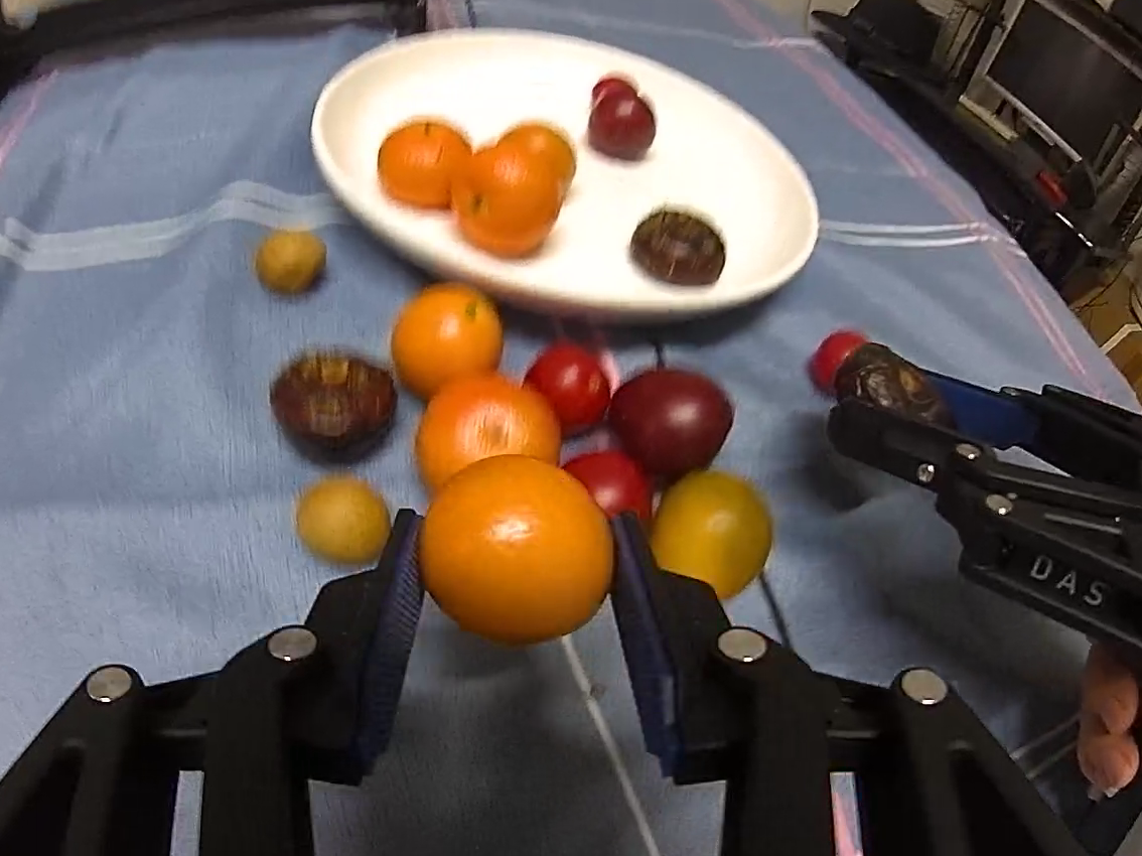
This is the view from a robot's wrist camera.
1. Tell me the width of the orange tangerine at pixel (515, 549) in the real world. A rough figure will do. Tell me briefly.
0.03 m wide.
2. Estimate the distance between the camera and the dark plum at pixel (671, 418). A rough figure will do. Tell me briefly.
About 0.19 m.
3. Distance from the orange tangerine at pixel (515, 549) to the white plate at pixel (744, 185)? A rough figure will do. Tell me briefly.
0.29 m
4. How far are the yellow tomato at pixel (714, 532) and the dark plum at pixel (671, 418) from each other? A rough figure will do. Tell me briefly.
About 0.04 m, straight-line.
